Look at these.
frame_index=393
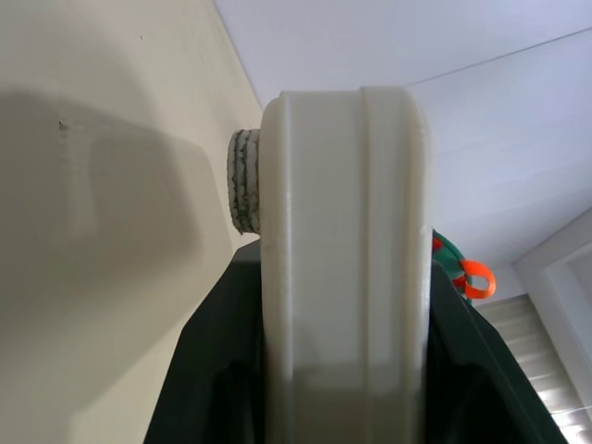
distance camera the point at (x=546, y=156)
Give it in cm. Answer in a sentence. From where the picture was taken, the point at (x=546, y=156) is about 82.3 cm away.
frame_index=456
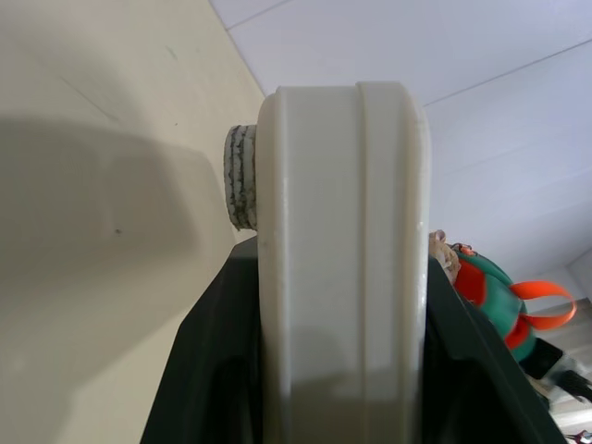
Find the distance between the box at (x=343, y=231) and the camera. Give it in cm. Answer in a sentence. The box at (x=343, y=231) sits 6.1 cm from the camera.
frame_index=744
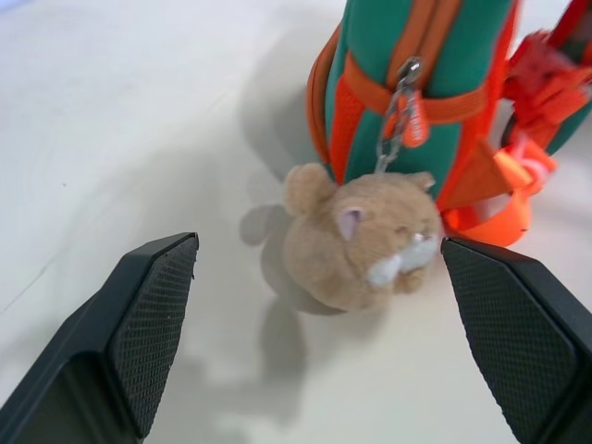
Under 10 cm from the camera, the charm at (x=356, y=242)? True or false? False
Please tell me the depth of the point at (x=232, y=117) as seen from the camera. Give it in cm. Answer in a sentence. The point at (x=232, y=117) sits 27.8 cm from the camera.
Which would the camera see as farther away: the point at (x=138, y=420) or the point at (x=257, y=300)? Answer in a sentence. In this photo, of the point at (x=138, y=420) and the point at (x=257, y=300), the more distant one is the point at (x=257, y=300).
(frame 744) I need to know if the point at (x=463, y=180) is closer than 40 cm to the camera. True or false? True
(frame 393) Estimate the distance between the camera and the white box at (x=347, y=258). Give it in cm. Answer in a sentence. The depth of the white box at (x=347, y=258) is 6.0 cm.
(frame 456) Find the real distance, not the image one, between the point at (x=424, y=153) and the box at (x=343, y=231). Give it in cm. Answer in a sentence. Measured in 3D, the distance from the point at (x=424, y=153) to the box at (x=343, y=231) is 1.9 cm.
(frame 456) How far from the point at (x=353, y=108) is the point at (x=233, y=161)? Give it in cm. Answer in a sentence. Going straight from the point at (x=233, y=161) to the point at (x=353, y=108) covers 2.4 cm.
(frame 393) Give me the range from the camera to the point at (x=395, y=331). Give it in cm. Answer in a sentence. Seen from the camera, the point at (x=395, y=331) lies at a depth of 6.0 cm.
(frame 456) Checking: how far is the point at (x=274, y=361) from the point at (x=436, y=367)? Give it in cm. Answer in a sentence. Measured point to point, the point at (x=274, y=361) and the point at (x=436, y=367) are 2.7 cm apart.
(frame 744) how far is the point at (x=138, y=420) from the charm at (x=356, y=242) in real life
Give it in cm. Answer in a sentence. Between the charm at (x=356, y=242) and the point at (x=138, y=420), the distance is 9.6 cm.
